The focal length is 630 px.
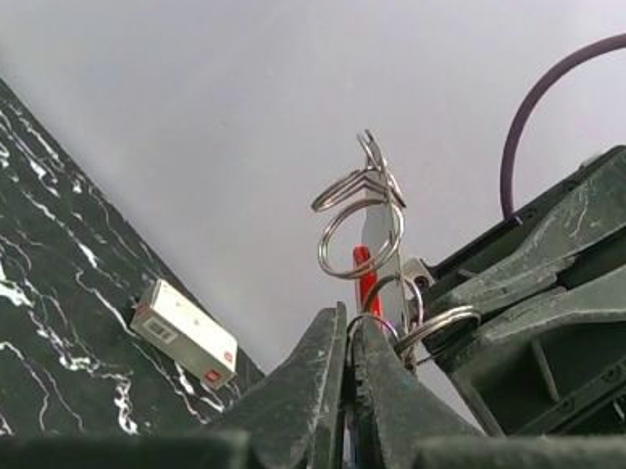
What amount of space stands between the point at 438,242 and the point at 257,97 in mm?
272

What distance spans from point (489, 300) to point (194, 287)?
2.210ft

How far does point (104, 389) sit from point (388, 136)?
1.329 ft

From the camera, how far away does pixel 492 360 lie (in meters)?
0.16

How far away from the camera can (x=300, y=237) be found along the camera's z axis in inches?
30.57

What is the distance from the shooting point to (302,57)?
2.374ft

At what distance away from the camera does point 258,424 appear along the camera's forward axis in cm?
8.1

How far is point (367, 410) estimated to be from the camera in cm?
8.8

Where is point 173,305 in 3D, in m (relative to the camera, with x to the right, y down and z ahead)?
(-0.139, 0.071, 0.643)

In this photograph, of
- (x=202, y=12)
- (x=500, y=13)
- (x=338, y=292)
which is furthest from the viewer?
(x=338, y=292)

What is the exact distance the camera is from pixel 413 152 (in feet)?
2.39

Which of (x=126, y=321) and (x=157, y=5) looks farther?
(x=157, y=5)

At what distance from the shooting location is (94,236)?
67.5 cm

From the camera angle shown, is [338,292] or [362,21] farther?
[338,292]

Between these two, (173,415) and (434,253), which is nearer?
(173,415)

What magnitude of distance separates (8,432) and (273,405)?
1.359 feet

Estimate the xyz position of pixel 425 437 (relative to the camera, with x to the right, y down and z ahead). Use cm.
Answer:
(1.4, 2.5, 7.6)

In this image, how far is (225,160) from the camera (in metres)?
0.77

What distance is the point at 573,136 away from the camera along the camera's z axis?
69.4 cm

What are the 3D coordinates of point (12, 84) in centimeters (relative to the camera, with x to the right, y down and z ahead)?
(-34.7, -17.3, 75.5)

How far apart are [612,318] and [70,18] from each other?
29.41 inches

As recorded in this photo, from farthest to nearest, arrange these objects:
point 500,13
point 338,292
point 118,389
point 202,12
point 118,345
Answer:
point 338,292
point 202,12
point 500,13
point 118,345
point 118,389

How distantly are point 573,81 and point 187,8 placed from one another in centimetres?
44.0
